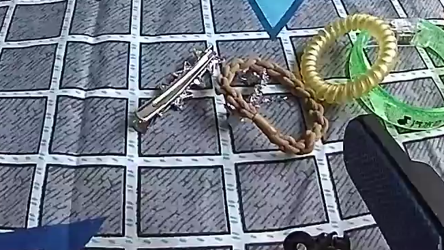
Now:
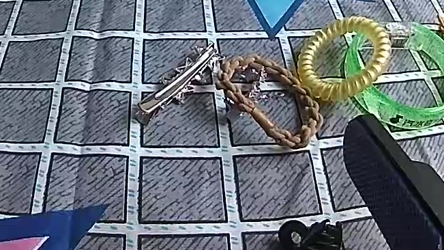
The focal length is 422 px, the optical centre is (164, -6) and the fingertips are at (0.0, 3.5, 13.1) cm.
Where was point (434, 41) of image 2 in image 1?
[440, 37]
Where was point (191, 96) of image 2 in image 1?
[190, 102]
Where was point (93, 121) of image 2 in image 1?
[88, 130]
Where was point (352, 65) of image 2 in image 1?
[358, 64]
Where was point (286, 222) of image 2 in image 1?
[291, 233]
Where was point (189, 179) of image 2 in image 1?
[190, 190]
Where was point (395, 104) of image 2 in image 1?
[402, 104]
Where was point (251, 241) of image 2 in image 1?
out of view
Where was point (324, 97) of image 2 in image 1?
[329, 99]
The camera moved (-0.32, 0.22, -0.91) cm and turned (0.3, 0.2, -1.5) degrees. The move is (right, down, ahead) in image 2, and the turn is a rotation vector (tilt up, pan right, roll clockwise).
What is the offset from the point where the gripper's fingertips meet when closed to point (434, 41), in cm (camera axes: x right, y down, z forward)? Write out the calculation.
Same point in image 1: (440, 37)
Lens distortion: too large to triangulate
Depth ≈ 22.4 cm
Right of the camera ≈ 16.8 cm
Down from the camera ≈ 2.9 cm
Offset = (right, down, depth) − fingertips = (16.8, 2.9, 22.4) − (0.0, 3.5, 13.1) = (16.8, -0.6, 9.3) cm
Between the fingers? no
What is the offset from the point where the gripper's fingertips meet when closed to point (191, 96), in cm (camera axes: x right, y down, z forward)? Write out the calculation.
Same point in image 1: (190, 102)
Lens distortion: small
Without the rotation = (190, 102) rotated by (-0.3, -0.2, 1.5) degrees = (186, 105)
Disparity in y = 105 − 96 = 9 px, too small to triangulate
Depth ≈ 21.7 cm
Right of the camera = (x − centre x) × depth / focal length = (191 − 164) × 21.7 / 422 = 1.4 cm
Down from the camera = (y − centre y) × depth / focal length = (96 − (-6)) × 21.7 / 422 = 5.2 cm
Offset = (right, down, depth) − fingertips = (1.4, 5.2, 21.7) − (0.0, 3.5, 13.1) = (1.4, 1.7, 8.6) cm
Between the fingers? no
